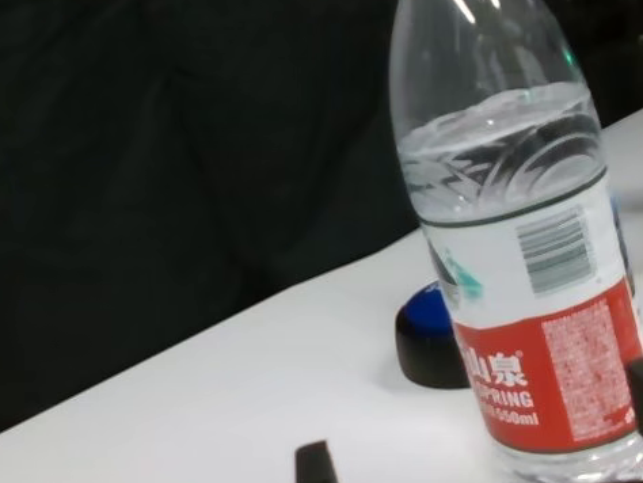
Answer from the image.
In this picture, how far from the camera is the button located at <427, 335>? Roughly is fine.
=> Looks like 42 cm.
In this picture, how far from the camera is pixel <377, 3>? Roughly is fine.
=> Looks like 64 cm.
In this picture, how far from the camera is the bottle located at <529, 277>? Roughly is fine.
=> Looks like 27 cm.
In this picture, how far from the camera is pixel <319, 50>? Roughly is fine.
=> Looks like 62 cm.
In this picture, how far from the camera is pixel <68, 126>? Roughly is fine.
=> Looks like 55 cm.
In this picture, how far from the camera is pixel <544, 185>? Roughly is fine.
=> Looks like 26 cm.
